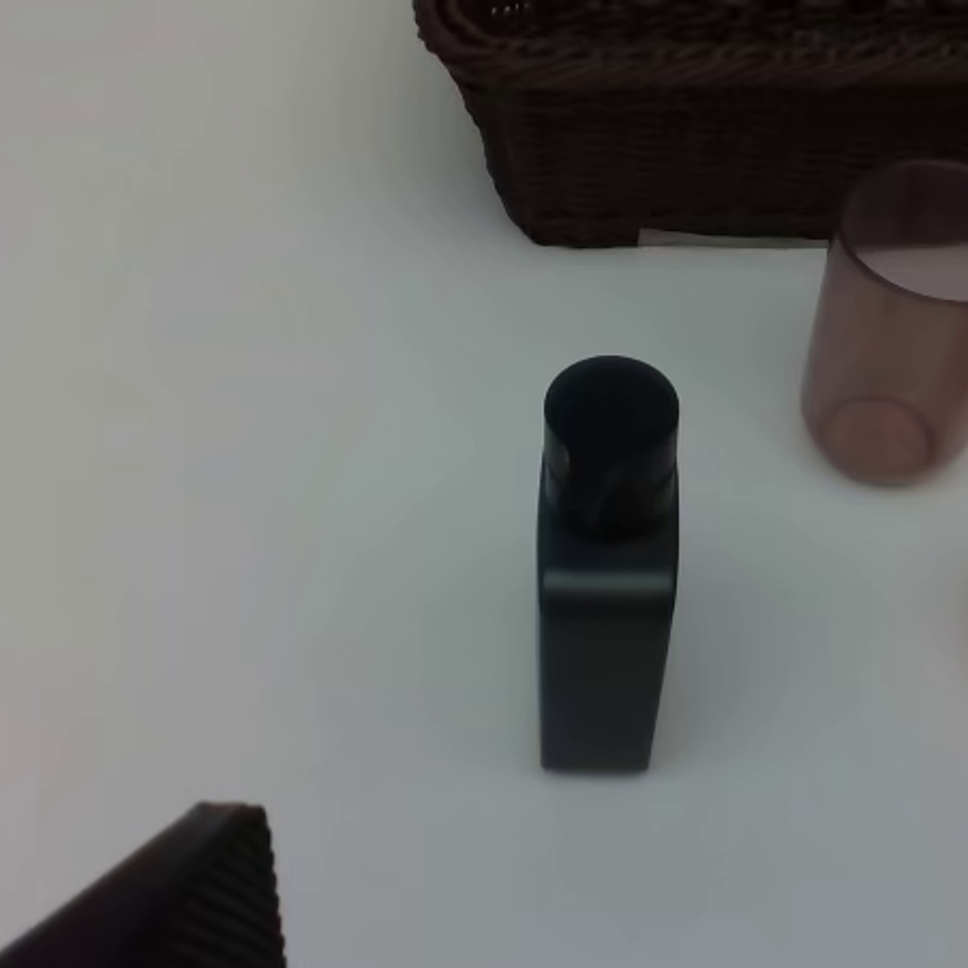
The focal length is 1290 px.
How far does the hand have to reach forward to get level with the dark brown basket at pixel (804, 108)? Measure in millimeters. Roughly 387 mm.
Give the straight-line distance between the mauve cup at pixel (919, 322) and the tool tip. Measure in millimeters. Roughly 288 mm.
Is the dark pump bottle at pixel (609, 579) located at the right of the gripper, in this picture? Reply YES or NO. NO.
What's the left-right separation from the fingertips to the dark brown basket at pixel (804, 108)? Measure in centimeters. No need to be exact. Right by 5 cm.
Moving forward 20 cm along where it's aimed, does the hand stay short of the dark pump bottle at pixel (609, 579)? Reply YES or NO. NO.
